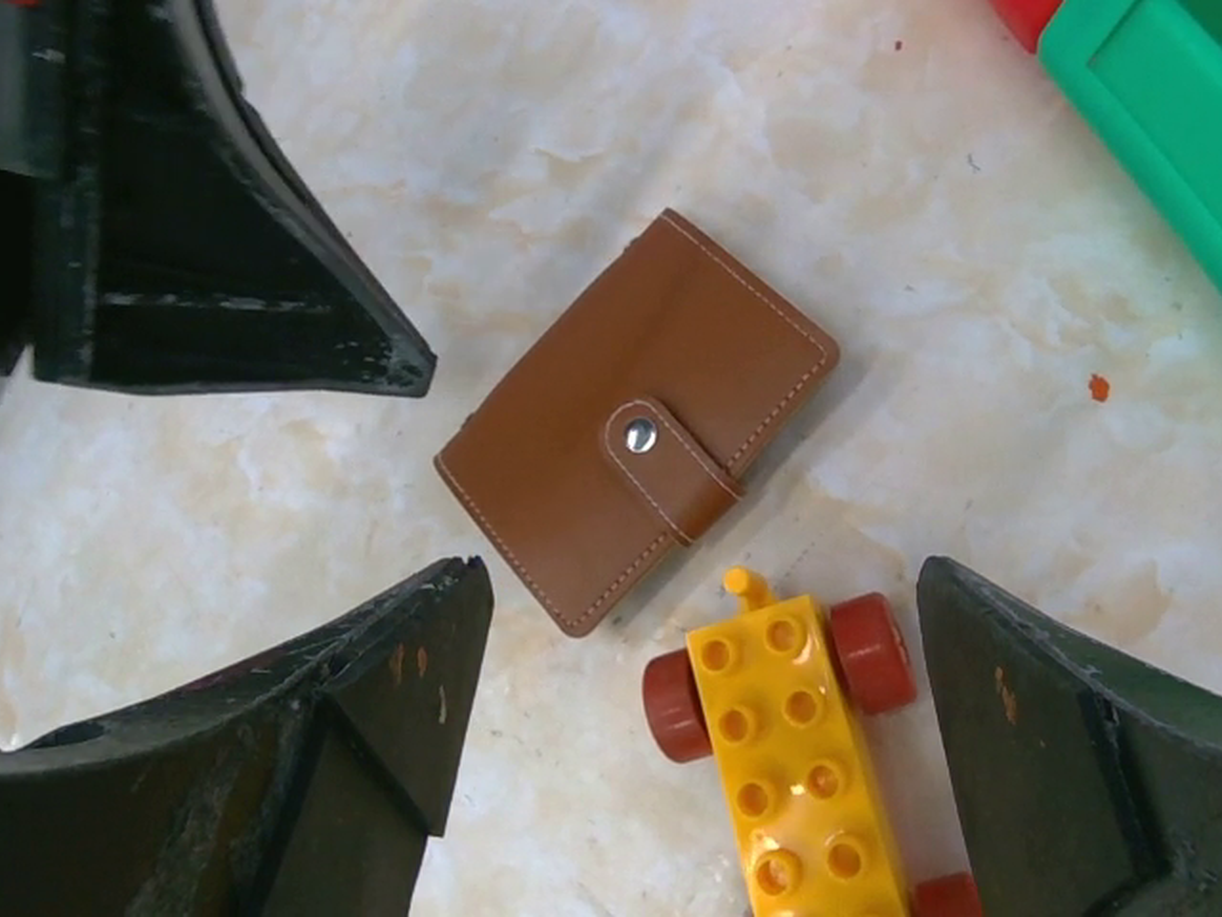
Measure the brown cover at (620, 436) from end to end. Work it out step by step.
True size ≈ 10.3 cm
Endpoints: (506, 557), (765, 285)
Apparent size = √((765 − 506)² + (557 − 285)²) = 376 px
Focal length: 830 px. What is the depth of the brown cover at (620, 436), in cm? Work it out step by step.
Depth = focal length × true size ÷ apparent size = 830 × 10.3 ÷ 376 = 22.7 cm
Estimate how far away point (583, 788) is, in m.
0.23
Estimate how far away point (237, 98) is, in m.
0.18
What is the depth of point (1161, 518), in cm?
19.6
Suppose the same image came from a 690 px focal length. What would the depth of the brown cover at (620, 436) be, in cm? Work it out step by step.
Depth = focal length × true size ÷ apparent size = 690 × 10.3 ÷ 376 = 18.9 cm
